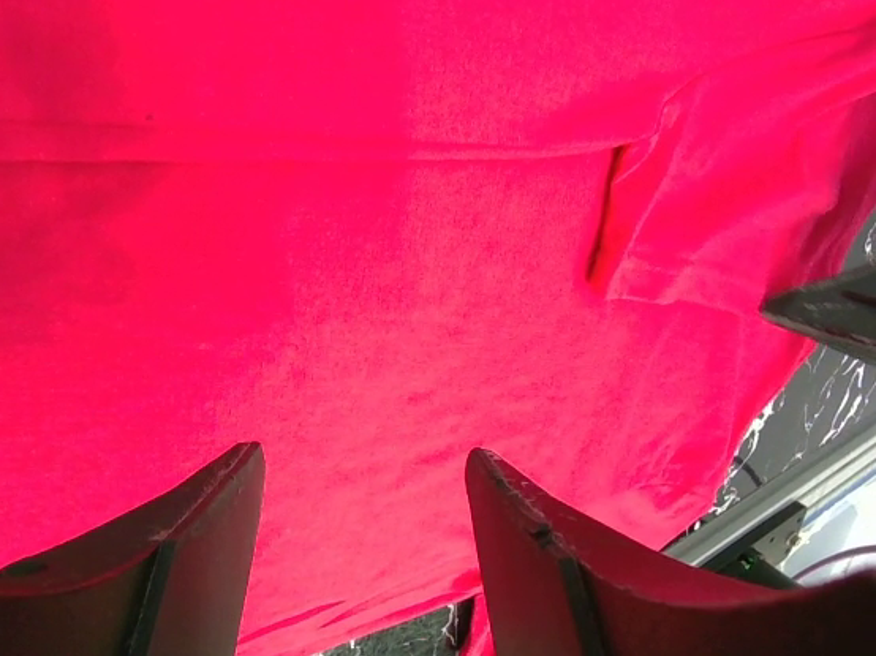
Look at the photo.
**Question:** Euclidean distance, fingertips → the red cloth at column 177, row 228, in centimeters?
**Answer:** The red cloth at column 177, row 228 is located 8.7 centimeters from the end effector's fingertips.

